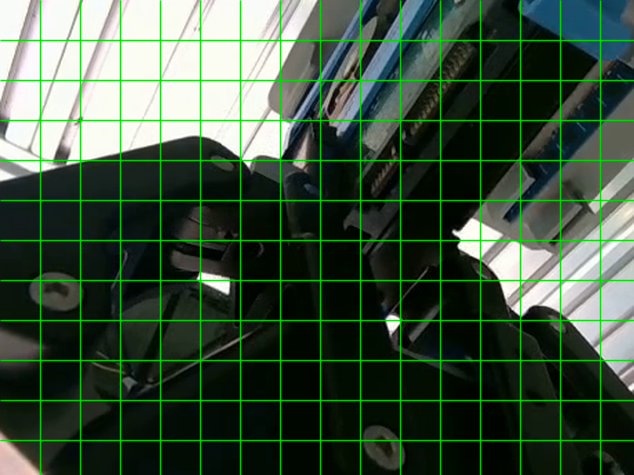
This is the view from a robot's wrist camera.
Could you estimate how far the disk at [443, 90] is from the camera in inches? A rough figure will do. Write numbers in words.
Four inches.

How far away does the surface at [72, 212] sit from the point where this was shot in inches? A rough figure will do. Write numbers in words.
Three inches.

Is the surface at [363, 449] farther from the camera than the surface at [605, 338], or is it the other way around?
The surface at [605, 338].

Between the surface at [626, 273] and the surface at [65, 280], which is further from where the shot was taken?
The surface at [626, 273].

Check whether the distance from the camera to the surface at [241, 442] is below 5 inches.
Yes.

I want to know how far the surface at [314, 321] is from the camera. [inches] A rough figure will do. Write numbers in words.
Three inches.

